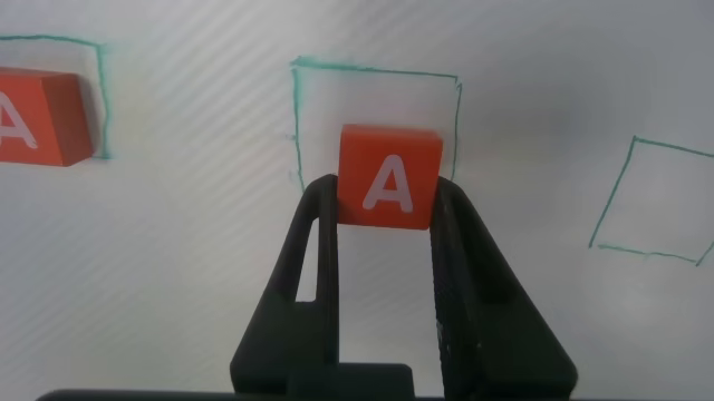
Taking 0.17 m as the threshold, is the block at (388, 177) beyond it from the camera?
Nope

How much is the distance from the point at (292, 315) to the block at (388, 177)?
About 0.051 m.

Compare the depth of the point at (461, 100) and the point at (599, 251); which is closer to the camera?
The point at (461, 100) sits closer.

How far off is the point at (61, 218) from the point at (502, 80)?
0.177 m

